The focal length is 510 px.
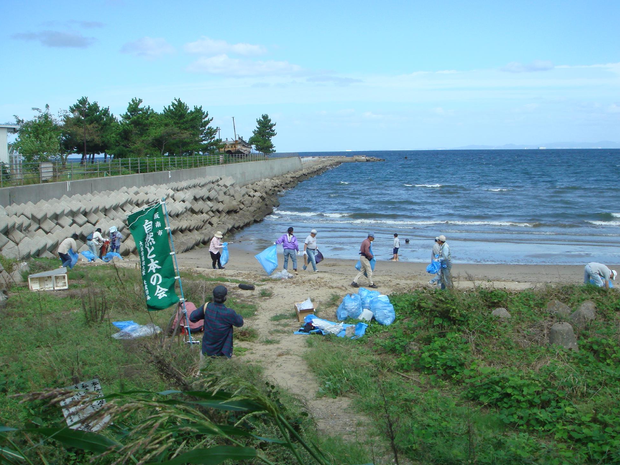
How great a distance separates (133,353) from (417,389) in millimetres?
3607

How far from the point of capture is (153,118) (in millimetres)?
43281

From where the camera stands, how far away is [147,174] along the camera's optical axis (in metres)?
26.9

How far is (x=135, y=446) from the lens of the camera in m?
1.54

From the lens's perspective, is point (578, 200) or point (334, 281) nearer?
point (334, 281)

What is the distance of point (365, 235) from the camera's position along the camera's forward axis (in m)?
27.0

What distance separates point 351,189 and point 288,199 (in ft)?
40.5

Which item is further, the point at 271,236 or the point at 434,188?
the point at 434,188

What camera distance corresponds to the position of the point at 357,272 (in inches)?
657

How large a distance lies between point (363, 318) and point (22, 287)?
291 inches

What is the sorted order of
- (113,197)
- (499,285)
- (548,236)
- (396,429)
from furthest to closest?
(548,236), (113,197), (499,285), (396,429)

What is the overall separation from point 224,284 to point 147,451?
10.0 m

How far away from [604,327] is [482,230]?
22.0m

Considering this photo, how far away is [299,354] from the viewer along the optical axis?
7.85 metres

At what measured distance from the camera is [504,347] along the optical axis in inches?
278

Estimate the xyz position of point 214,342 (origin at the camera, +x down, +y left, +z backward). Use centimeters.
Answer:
(131, 114, -609)

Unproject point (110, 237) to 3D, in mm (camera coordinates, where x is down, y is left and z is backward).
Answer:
(185, 6951, -17794)

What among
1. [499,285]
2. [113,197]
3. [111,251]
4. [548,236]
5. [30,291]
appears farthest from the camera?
[548,236]

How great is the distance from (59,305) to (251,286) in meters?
3.53

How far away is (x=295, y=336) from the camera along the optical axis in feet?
28.7

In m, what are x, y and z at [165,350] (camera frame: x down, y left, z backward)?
(1.18, 1.46, -5.14)

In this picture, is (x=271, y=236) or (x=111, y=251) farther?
(x=271, y=236)

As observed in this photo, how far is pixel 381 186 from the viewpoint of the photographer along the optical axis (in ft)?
201
